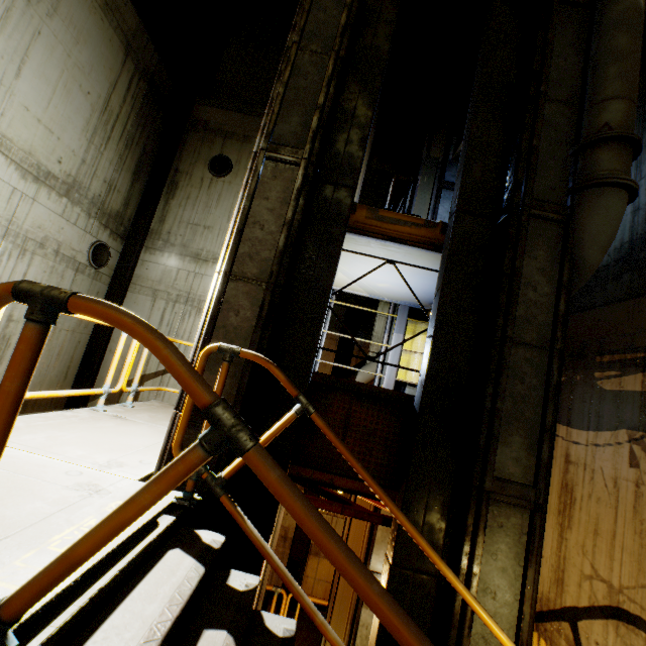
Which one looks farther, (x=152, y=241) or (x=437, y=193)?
(x=152, y=241)

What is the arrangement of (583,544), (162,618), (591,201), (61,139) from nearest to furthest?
1. (162,618)
2. (591,201)
3. (583,544)
4. (61,139)

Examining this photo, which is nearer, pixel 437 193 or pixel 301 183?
pixel 301 183

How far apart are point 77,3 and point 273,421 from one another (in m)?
10.2

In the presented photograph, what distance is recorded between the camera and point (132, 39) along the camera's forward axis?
8844 mm

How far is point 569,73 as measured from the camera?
3941 millimetres

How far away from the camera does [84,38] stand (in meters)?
7.50

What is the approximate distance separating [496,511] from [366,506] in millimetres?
4269

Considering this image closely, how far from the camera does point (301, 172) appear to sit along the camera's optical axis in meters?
3.65

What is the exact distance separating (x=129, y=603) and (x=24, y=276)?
27.7 feet

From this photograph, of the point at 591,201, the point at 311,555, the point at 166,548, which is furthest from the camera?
the point at 311,555

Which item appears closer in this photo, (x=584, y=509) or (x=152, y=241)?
(x=584, y=509)

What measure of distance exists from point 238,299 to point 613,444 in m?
5.76

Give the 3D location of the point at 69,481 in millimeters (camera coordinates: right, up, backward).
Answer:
(-2014, -1261, -2562)

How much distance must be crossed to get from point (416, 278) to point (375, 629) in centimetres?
461

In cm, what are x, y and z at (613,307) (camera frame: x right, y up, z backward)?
(482, 26, -537)

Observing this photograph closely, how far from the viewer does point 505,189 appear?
4109mm

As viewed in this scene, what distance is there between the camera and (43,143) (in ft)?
23.4

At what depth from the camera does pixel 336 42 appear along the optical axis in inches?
155

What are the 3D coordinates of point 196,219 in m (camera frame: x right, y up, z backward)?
(-4.21, 3.44, -10.74)

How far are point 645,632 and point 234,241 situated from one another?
6.61 meters

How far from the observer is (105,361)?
993cm

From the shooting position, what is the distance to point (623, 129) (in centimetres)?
345
